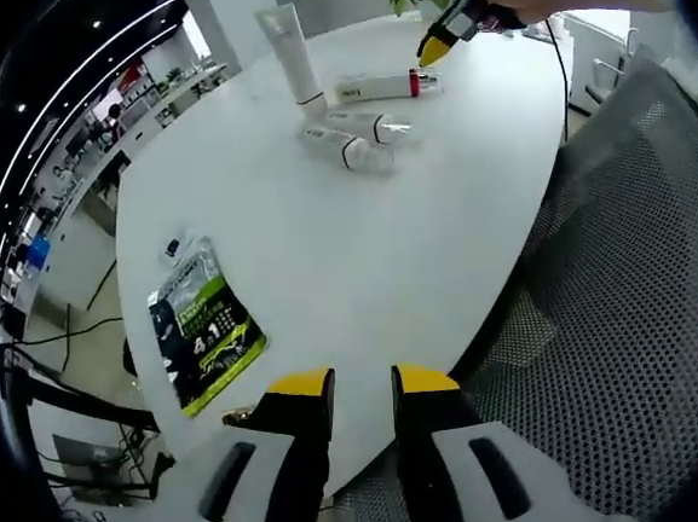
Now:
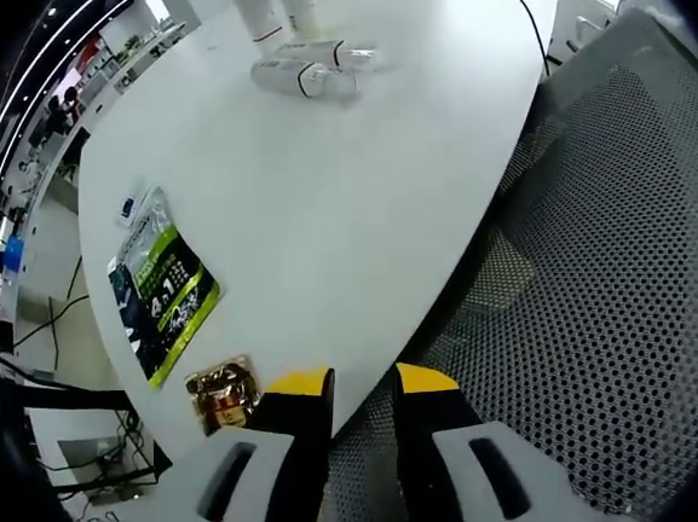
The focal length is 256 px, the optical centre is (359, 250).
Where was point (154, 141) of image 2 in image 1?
[200, 188]
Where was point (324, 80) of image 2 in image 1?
[366, 156]
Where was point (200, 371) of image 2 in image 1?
[238, 408]
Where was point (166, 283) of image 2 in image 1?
[212, 327]
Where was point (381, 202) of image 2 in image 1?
[415, 277]
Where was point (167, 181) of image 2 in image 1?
[213, 231]
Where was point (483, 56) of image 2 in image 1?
[508, 126]
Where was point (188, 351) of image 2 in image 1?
[228, 389]
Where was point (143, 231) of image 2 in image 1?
[189, 274]
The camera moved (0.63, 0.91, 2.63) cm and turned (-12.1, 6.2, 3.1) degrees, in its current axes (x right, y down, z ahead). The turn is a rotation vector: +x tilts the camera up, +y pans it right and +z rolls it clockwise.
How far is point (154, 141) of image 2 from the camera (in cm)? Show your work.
In image 1: (200, 188)
Lens distortion: too large to triangulate
Depth by eye ≈ 24.2 cm
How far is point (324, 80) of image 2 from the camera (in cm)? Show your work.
In image 1: (366, 156)
Lens distortion: too large to triangulate
Depth by eye ≈ 18.6 cm
